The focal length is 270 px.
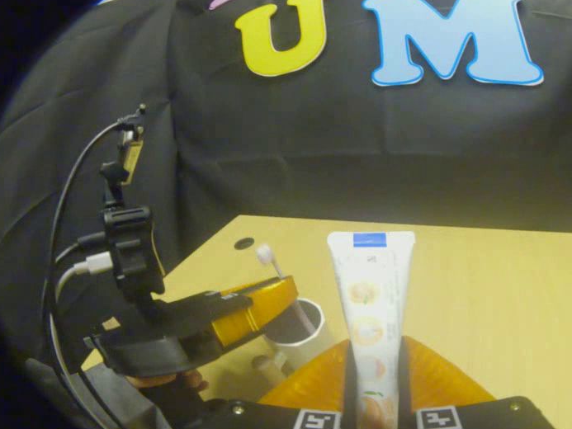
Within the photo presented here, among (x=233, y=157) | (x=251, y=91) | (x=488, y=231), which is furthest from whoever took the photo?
(x=233, y=157)

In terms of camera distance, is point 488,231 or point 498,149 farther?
point 488,231

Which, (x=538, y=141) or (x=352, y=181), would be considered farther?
(x=352, y=181)

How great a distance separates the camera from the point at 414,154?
513mm

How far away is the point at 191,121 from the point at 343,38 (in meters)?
0.64

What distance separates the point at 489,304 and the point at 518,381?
0.509 ft

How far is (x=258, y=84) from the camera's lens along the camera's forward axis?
68.6cm

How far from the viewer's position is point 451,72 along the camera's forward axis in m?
0.38

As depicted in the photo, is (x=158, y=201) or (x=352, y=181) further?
(x=158, y=201)

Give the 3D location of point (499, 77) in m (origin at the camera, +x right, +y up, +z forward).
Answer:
(0.355, 0.308, 0.306)

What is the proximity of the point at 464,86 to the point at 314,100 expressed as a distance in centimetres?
35.9

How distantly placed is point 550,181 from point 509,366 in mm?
431

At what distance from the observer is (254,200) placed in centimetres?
88.7

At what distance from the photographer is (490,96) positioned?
13.47 inches

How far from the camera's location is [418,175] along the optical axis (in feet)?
1.73

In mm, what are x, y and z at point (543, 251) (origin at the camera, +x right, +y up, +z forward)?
(489, -77, 326)

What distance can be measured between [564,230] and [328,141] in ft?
2.07

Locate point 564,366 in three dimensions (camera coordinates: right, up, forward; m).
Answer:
(0.311, -0.216, 0.126)

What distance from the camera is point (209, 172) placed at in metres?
0.96

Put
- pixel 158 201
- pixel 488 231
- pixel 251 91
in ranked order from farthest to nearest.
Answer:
pixel 158 201 > pixel 251 91 > pixel 488 231

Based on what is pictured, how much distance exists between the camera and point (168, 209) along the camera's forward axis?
1.05 m

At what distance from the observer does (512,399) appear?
40 mm

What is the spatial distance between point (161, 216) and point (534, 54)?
1263 mm
